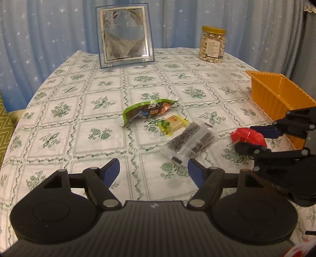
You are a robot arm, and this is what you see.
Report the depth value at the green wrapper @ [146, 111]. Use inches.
9.6 inches
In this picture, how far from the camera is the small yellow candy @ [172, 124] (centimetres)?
23.2 centimetres
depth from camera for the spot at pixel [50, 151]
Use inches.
7.8 inches
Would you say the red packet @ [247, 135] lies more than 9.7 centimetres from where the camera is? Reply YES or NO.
YES
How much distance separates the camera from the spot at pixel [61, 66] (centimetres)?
47.9 centimetres
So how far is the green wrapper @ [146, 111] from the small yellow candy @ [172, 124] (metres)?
0.049 metres
